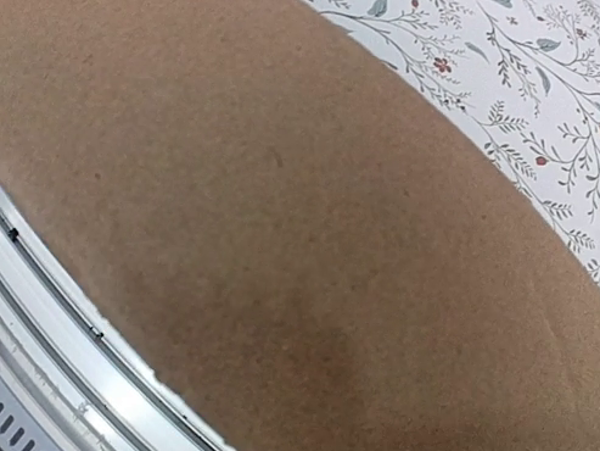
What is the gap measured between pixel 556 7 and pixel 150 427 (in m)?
0.486

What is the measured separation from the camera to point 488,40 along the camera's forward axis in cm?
29.4

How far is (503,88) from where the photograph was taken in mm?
284

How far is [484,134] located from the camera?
272mm

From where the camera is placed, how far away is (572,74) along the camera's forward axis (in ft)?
0.972

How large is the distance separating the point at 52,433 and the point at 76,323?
0.074 meters

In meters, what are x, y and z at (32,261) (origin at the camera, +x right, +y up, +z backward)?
(-0.172, -0.021, -0.228)

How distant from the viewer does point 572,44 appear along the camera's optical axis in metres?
0.306

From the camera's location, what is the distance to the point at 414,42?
0.937 ft

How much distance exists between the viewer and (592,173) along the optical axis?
275 mm

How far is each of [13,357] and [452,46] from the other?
381mm

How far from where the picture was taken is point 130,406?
0.705 feet

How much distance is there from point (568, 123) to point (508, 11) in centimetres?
11.3

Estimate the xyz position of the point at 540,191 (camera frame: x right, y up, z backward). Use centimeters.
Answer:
(17.5, 2.6, -26.6)

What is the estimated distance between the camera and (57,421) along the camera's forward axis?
0.207 metres

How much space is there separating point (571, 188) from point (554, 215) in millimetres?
31

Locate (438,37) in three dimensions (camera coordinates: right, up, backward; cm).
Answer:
(10.8, 14.7, -28.9)

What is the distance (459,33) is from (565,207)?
157 mm
